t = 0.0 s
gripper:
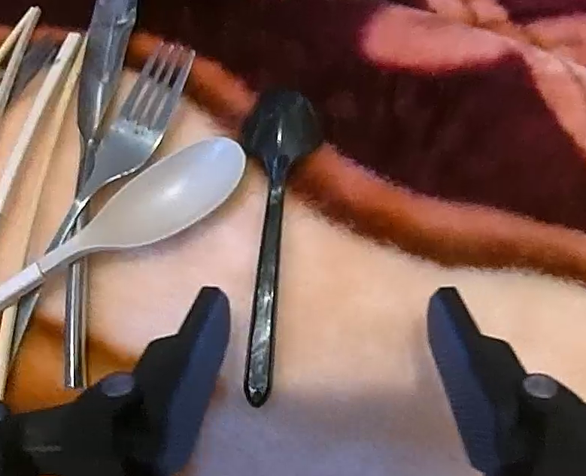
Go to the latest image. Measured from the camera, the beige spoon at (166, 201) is 0.16 m away.
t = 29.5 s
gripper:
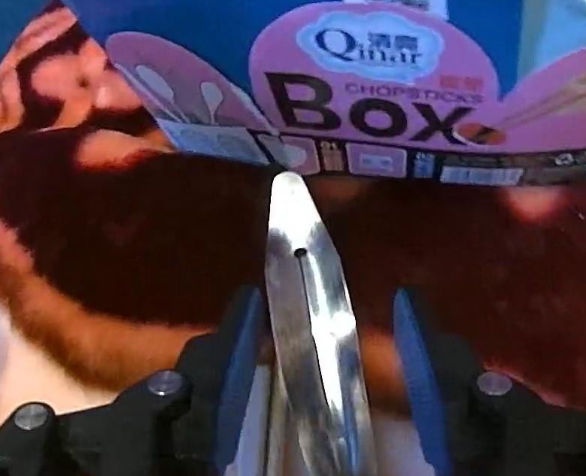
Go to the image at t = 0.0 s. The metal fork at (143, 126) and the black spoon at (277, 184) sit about 0.06 m from each other.
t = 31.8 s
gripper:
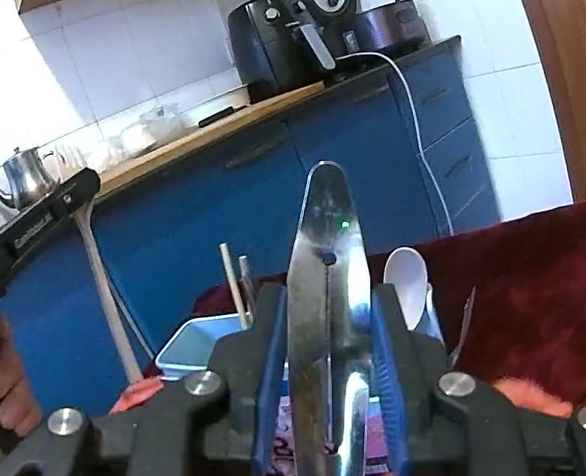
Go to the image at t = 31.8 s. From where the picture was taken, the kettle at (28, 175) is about 0.97 m away.
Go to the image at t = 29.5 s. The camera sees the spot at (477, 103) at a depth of 0.10 m.
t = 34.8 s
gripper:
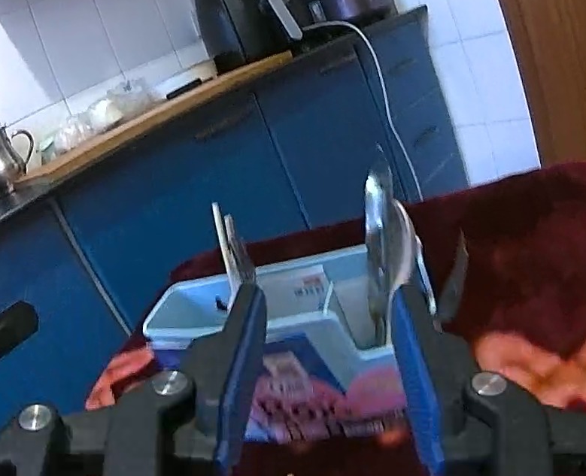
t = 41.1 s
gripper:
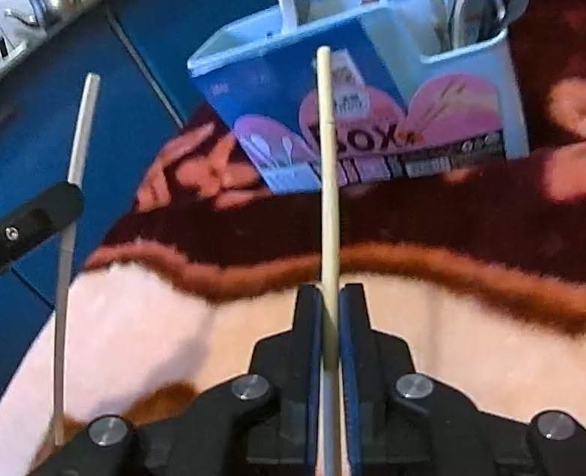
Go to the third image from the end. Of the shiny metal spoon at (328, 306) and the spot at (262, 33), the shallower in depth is the shiny metal spoon at (328, 306).
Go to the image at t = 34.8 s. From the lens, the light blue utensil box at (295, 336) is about 0.24 m away.
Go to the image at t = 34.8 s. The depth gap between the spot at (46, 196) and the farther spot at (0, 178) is 0.27 m.
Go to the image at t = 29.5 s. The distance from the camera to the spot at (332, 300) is 0.13 m.
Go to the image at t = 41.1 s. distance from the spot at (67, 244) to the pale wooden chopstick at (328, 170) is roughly 0.12 m
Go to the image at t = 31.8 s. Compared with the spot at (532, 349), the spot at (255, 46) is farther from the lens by 0.85 m.
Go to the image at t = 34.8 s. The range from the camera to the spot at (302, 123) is 1.02 m.
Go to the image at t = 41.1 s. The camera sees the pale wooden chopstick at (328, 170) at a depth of 0.14 m.
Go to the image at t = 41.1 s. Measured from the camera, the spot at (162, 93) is 0.71 m away.
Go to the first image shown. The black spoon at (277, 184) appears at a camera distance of 0.16 m.
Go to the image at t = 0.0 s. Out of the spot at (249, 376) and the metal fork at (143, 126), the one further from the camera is the metal fork at (143, 126).
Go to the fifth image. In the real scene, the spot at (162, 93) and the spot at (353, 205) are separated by 0.54 m, point to point.
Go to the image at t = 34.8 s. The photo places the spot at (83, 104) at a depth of 1.14 m.
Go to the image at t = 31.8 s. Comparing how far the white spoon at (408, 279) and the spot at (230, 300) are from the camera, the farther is the spot at (230, 300).
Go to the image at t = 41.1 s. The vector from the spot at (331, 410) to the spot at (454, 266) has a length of 0.12 m.
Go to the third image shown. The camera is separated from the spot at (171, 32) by 1.28 m.
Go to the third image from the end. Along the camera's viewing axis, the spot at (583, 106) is 1.12 m out.
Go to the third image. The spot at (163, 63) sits 1.27 m from the camera.
